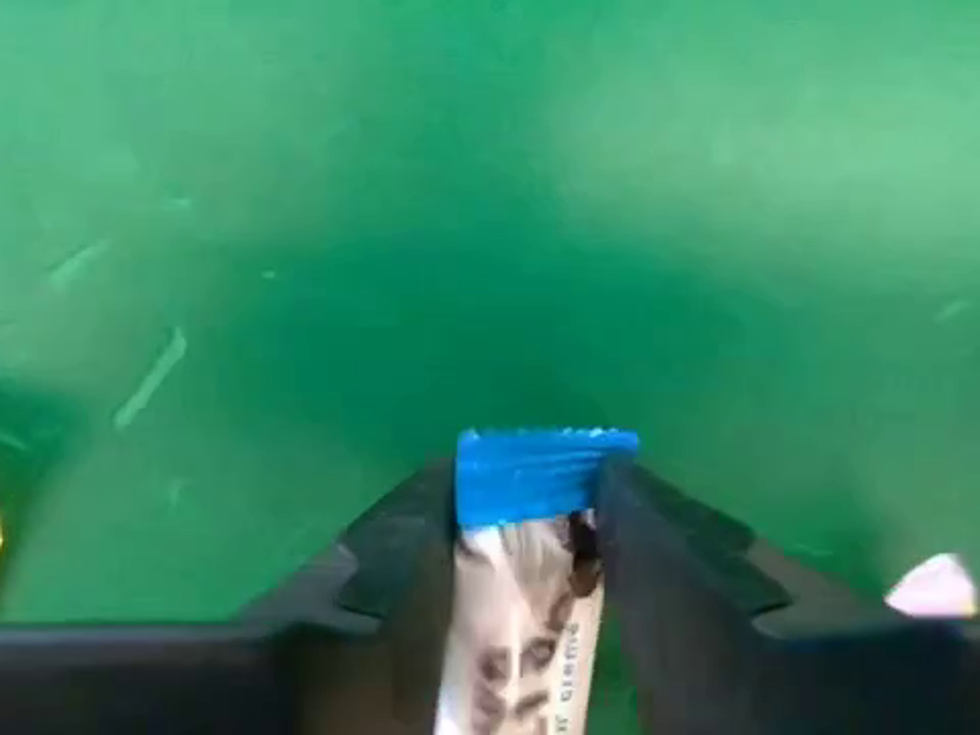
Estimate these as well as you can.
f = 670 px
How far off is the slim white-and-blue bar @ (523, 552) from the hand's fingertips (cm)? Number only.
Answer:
1.9
